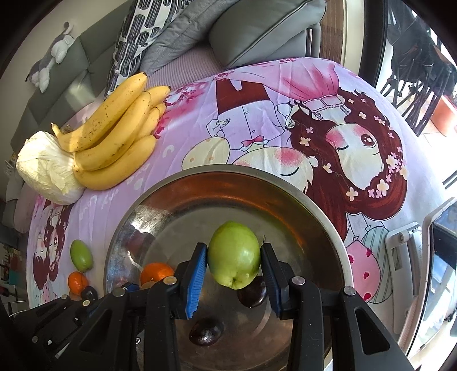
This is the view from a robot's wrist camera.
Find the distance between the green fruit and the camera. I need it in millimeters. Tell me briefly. 102 millimeters.
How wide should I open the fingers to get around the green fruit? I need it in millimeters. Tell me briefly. That'd be about 34 millimeters.
